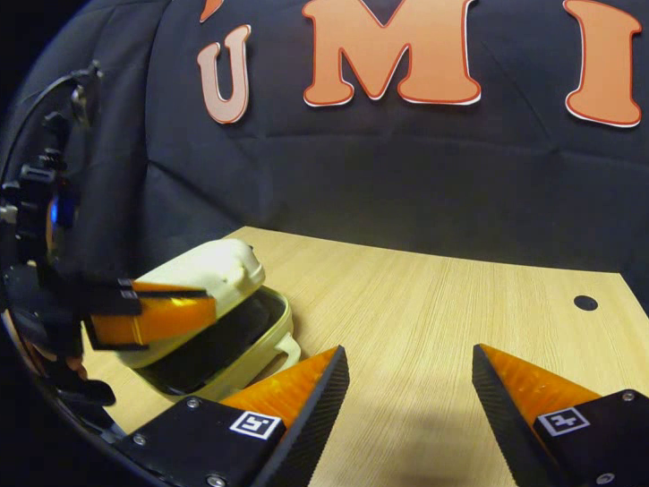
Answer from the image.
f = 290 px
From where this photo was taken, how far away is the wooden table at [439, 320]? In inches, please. Approximately 17.5 in.
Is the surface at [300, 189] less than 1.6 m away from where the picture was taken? Yes.
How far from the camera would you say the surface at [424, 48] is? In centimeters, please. Approximately 37.4 cm.
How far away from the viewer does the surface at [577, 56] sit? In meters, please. Approximately 0.228 m.
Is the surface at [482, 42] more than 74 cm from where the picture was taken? No.
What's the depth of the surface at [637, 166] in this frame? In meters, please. Approximately 0.261 m.
